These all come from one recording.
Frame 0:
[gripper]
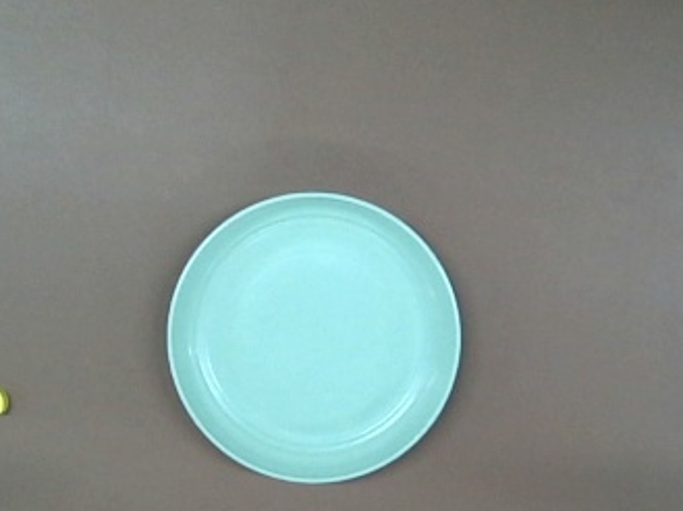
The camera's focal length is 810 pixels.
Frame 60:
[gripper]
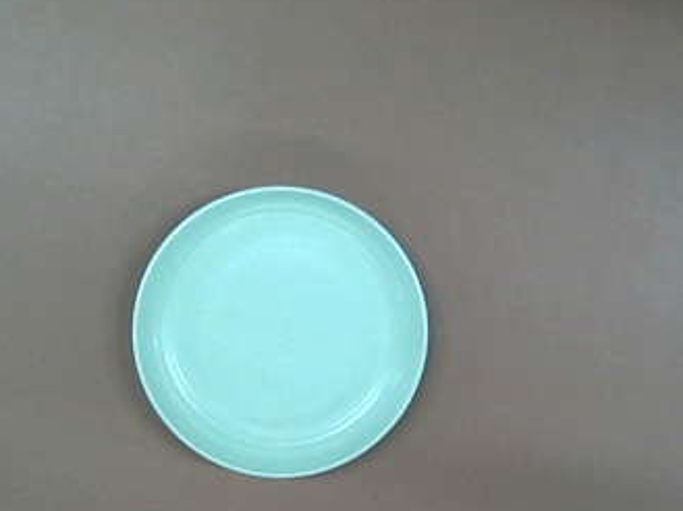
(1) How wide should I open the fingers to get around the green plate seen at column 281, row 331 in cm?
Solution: 20.0 cm.
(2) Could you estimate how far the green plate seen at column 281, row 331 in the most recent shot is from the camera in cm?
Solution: 56.4 cm.
